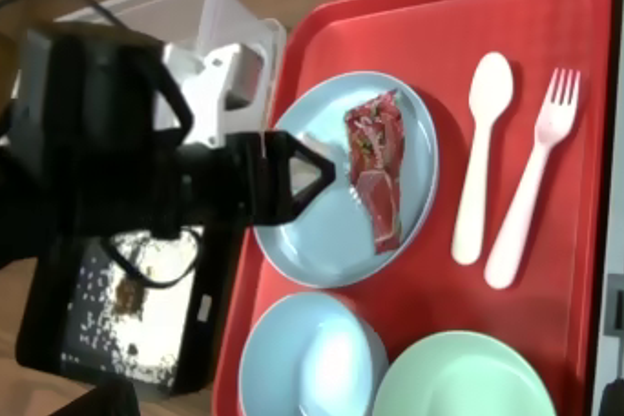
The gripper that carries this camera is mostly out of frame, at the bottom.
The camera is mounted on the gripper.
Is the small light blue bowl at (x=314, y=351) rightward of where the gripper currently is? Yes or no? no
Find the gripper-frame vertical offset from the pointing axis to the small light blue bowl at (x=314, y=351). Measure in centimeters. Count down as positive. 23.8
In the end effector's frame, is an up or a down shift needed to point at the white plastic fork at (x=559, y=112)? down
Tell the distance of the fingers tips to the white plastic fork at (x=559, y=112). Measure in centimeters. 35.3
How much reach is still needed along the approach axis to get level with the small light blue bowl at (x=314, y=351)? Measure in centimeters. 30.2
